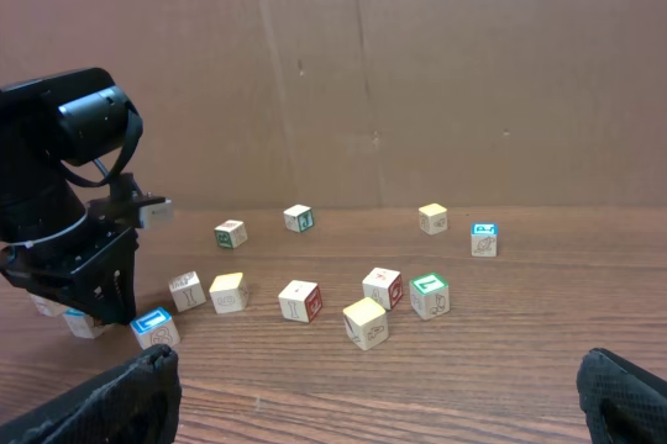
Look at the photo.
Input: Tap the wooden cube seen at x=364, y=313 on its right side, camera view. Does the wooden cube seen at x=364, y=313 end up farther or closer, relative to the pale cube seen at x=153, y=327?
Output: closer
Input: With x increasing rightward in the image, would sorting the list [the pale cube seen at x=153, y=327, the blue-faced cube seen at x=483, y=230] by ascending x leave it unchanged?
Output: yes
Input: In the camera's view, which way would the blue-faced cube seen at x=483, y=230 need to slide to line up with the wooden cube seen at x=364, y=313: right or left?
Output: left
